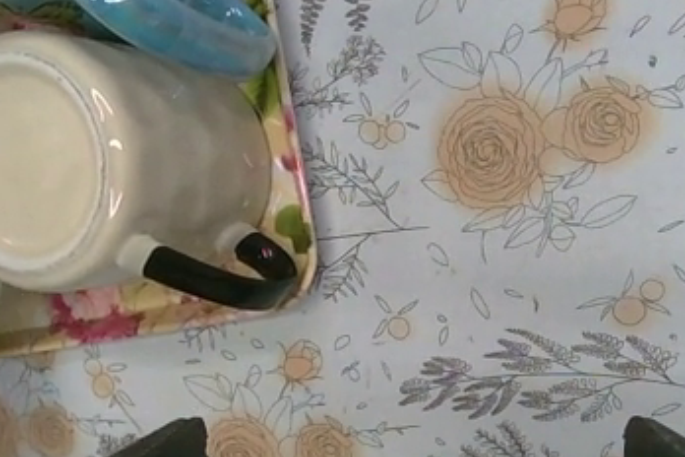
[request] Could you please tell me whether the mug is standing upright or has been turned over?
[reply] The mug has been turned over, with its base showing.
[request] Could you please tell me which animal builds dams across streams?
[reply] The beaver
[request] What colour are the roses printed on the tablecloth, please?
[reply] Peachy orange
[request] Is the floral tray at (292,190) located on the left relative to the gripper in this image?
[reply] yes
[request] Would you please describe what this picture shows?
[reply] A cream mug with a dark handle rests on a floral tray beside a shiny blue item, on a pale cloth printed with flowers and leafy sprigs, with dark gripper tips at the bottom edge.
